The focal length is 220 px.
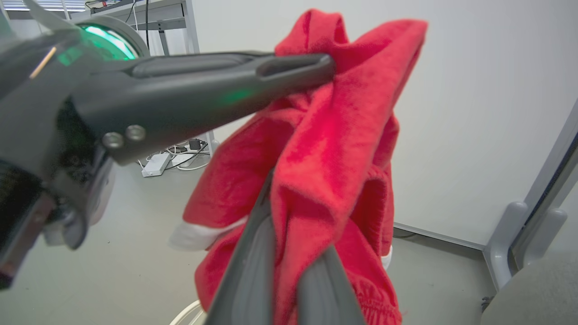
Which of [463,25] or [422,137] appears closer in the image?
[463,25]

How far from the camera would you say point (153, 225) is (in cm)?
82.6

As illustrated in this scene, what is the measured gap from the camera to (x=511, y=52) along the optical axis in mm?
408

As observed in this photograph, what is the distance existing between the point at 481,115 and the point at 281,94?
602 mm

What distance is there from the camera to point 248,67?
0.216ft

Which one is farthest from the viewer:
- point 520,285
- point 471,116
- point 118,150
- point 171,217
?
point 171,217

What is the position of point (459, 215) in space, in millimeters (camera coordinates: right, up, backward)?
(475, -147, -592)

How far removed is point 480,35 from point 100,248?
1.21 metres

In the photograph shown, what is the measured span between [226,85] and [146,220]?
98.9 cm

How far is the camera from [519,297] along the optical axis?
0.32 meters

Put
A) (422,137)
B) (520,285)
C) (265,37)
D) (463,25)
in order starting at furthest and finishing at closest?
(265,37) > (422,137) > (463,25) > (520,285)

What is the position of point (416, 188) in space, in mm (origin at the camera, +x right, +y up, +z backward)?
(364, -74, -614)

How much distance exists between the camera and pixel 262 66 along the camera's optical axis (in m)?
0.07

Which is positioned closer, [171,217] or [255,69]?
[255,69]

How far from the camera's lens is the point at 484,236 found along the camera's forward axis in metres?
0.59

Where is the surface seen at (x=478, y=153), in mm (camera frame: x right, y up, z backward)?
(456, 20, -510)

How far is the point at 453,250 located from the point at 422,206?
214 millimetres

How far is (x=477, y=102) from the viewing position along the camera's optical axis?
47.0 cm

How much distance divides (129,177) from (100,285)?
0.67m

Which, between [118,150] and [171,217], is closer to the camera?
[118,150]

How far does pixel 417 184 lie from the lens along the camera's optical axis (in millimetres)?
608

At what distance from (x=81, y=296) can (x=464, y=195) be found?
1.08 meters

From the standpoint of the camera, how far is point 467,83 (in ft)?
1.52
